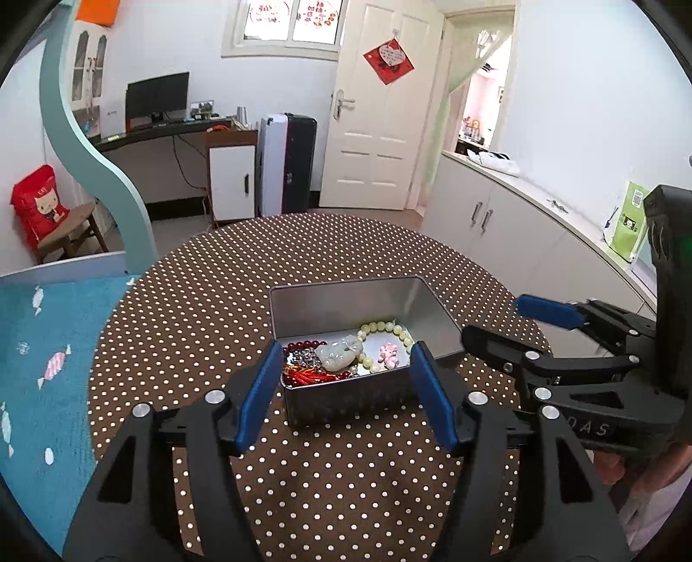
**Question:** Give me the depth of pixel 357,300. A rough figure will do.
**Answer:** About 245 mm

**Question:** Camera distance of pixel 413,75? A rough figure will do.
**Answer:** About 1676 mm

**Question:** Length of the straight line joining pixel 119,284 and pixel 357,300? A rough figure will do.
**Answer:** About 776 mm

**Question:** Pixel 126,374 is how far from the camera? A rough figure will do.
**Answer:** About 178 mm

